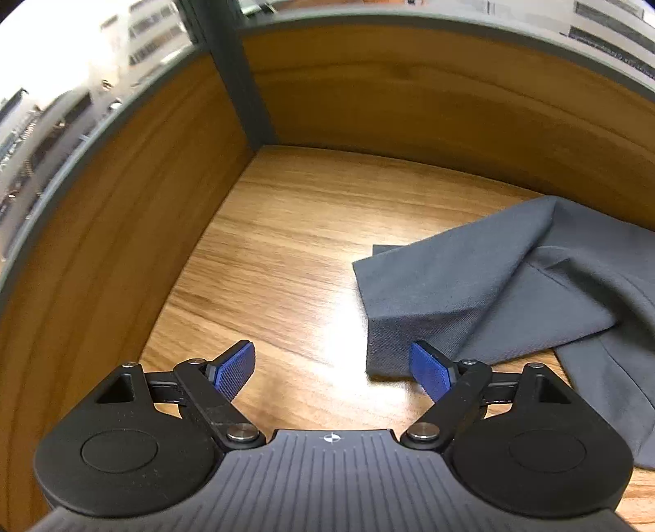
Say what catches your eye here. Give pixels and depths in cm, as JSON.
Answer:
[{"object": "wooden table", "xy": [287, 254], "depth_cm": 22.7}, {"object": "grey garment", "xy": [512, 295], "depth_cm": 18.2}]

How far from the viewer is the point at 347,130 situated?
0.26 metres

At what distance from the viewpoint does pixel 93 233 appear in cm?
15.2

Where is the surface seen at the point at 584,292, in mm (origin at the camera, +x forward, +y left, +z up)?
(163, -178, -14)

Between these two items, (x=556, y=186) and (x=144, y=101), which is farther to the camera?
(x=556, y=186)

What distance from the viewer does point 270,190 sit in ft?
0.85

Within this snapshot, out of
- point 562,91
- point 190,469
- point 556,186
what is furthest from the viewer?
point 556,186

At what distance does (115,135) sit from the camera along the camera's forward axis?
0.15 meters

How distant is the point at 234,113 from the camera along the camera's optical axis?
24.4 cm

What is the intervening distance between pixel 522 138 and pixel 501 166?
3.4 cm

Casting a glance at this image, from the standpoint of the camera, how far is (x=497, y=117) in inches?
7.83

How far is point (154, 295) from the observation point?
21.3 cm

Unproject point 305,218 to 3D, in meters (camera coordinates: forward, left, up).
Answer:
(0.239, 0.022, 0.043)

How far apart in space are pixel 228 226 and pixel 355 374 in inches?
6.32

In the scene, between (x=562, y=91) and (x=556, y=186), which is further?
(x=556, y=186)

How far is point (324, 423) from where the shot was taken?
16.8 cm

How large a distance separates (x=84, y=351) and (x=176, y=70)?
216 millimetres

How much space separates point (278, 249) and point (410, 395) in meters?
0.14
